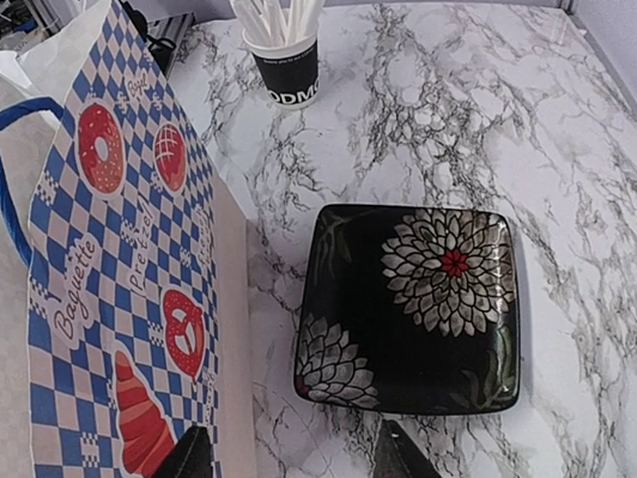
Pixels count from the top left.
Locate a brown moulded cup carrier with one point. The camera can't see the brown moulded cup carrier from here.
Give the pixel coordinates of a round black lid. I'd need a view that shows the round black lid, and this one doesn't.
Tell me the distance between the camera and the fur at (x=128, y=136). I can't spot any fur.
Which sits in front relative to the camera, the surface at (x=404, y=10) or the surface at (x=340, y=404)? the surface at (x=340, y=404)
